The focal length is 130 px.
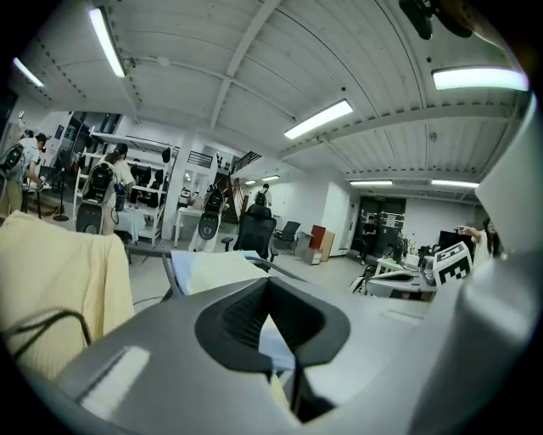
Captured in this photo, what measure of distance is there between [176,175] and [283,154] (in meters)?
2.787

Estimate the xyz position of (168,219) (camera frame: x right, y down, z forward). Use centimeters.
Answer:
(-216.1, 10.8, 240.1)

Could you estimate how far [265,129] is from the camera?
259.8cm

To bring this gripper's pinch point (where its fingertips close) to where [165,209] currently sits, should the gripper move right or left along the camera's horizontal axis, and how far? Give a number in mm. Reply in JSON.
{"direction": "left", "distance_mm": 2199}

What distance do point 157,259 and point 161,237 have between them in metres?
1.065

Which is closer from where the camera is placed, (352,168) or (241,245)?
(241,245)

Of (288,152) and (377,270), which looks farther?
(288,152)

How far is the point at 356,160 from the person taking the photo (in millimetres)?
2781

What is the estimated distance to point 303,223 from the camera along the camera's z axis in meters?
4.058

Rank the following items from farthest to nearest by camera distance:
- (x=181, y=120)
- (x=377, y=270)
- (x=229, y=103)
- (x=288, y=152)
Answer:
1. (x=288, y=152)
2. (x=181, y=120)
3. (x=229, y=103)
4. (x=377, y=270)

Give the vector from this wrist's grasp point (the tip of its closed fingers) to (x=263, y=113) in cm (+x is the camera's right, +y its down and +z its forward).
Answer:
(-7.7, -199.3, 196.4)

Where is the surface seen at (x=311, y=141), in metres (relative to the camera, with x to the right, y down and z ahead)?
(0.995, -1.633, 2.538)

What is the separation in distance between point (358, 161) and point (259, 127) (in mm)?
2630

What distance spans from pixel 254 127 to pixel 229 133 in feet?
2.296

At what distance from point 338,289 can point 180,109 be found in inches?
193.04

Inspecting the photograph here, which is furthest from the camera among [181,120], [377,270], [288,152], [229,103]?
[288,152]

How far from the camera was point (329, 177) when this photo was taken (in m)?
3.505

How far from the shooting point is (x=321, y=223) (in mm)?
3530

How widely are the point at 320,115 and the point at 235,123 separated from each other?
1999 millimetres

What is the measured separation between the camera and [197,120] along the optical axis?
2.365 m

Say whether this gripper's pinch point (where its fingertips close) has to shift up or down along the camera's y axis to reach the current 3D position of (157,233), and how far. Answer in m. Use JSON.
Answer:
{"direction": "down", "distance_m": 0.339}

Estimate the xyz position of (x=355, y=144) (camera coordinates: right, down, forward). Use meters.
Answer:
(1.872, -1.507, 2.206)

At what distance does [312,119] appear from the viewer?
4.833 ft

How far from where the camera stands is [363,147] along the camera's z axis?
2191mm

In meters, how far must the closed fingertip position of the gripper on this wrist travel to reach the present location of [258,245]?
1.632

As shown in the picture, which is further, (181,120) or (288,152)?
(288,152)

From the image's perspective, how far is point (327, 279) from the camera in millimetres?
2293
